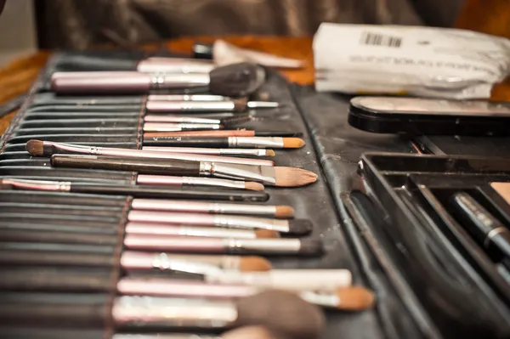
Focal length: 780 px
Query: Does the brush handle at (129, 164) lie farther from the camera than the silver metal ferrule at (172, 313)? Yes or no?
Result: Yes.
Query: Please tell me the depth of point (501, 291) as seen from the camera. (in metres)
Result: 0.407 m.
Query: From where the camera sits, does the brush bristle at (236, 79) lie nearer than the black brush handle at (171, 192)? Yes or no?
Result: No.
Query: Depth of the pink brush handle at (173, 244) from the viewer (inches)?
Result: 17.3 in.
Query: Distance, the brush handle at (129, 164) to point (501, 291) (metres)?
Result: 0.242 m.
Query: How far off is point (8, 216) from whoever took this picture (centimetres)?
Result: 44.8 cm.
